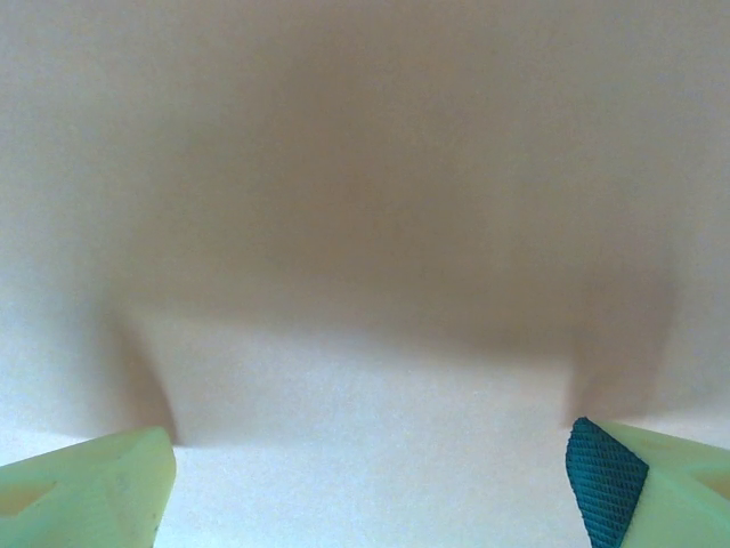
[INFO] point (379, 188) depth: 0.077 m
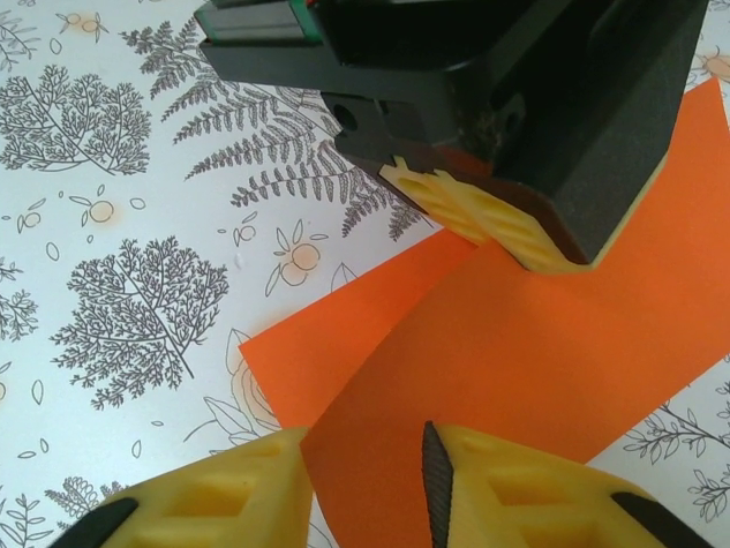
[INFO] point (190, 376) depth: 0.155 m
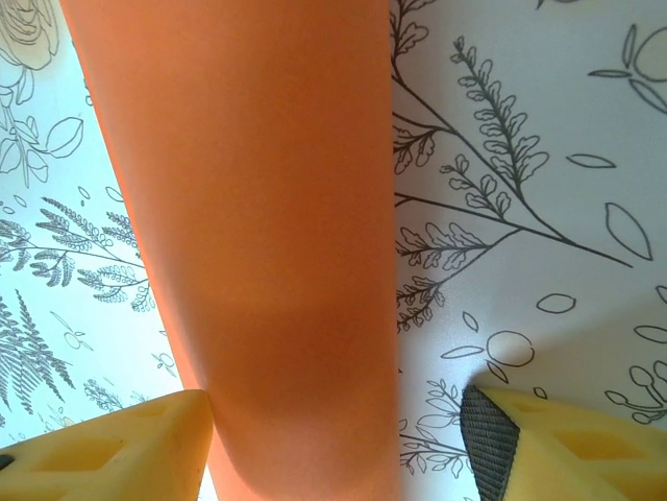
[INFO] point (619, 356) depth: 0.074 m
